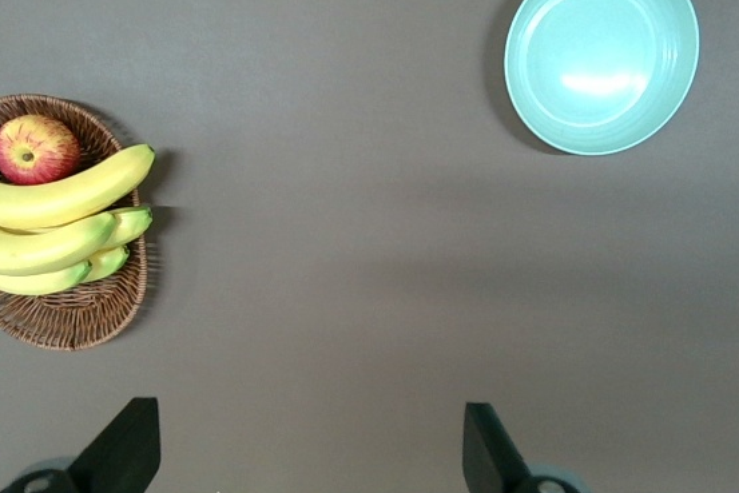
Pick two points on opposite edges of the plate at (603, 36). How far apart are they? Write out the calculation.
Real size ≈ 19.5 cm
Opposite edges: (505, 52), (698, 52)
Apparent size = 698 − 505 = 193 px
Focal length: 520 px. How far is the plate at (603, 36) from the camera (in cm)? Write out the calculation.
Depth = focal length × real size / apparent size = 520 × 19.5 / 193 = 52.5 cm
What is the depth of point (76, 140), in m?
0.530
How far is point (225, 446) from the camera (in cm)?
64.1
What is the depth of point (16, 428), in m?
0.634
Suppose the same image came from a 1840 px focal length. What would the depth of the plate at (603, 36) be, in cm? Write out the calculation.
Depth = focal length × real size / apparent size = 1840 × 19.5 / 193 = 185.9 cm
